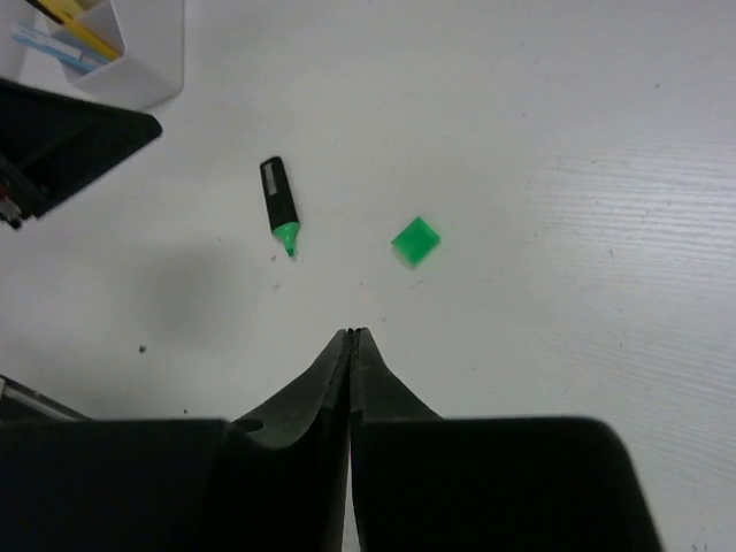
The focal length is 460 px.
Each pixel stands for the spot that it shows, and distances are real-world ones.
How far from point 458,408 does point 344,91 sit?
291mm

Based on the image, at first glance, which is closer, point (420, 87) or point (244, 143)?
point (420, 87)

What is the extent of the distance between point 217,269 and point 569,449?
17.39 inches

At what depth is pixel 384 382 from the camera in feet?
0.317

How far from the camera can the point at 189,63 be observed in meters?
0.503

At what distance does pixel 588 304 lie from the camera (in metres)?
0.304

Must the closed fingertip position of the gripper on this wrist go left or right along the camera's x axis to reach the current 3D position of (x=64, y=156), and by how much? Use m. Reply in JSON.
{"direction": "left", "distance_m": 0.155}

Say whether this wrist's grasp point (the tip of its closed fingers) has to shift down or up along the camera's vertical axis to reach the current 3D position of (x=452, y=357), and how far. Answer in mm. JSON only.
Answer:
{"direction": "down", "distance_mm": 38}

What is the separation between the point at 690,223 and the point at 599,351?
9.9 centimetres

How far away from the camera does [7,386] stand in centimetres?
55.0

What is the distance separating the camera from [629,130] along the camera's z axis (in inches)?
12.19

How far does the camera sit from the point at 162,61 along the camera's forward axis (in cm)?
47.2

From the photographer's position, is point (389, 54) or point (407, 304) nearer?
point (407, 304)

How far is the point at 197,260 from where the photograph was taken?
45.5cm

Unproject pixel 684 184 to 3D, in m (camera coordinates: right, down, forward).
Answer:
(0.204, -0.061, 0.291)

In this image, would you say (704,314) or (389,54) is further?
(389,54)

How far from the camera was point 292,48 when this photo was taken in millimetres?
445

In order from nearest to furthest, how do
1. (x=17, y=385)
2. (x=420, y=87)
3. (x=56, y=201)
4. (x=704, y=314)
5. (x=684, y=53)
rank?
1. (x=56, y=201)
2. (x=704, y=314)
3. (x=684, y=53)
4. (x=420, y=87)
5. (x=17, y=385)

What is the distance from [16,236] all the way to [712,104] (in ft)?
2.475

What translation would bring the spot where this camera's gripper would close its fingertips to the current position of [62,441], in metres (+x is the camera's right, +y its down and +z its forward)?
(-0.018, -0.007, -0.116)

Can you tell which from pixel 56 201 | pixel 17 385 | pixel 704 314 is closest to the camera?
pixel 56 201

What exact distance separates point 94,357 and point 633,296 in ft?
1.709

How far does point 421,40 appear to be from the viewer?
38.7 cm

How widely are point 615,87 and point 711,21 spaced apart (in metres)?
0.067

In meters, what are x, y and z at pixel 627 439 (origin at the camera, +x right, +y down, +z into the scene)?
(0.162, 0.101, 0.283)

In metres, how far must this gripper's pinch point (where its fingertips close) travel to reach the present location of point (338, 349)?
0.028

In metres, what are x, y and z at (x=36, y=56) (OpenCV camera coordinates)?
(-0.476, -0.317, 0.640)
